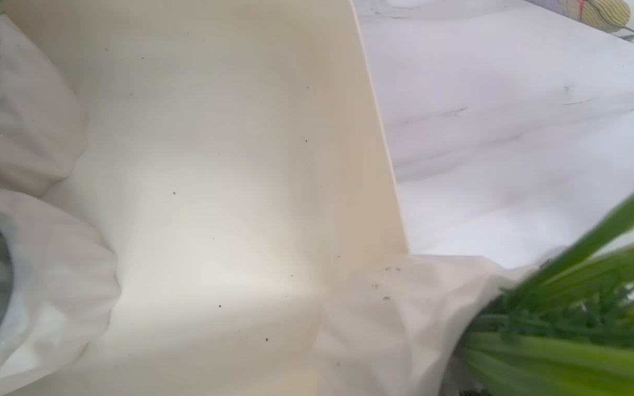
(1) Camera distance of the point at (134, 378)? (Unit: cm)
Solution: 21.5 cm
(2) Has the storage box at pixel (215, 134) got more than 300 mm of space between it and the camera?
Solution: nope
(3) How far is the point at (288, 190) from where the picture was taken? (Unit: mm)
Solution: 251 mm
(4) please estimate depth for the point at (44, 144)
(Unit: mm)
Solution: 204 mm
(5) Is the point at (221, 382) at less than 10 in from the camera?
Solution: yep
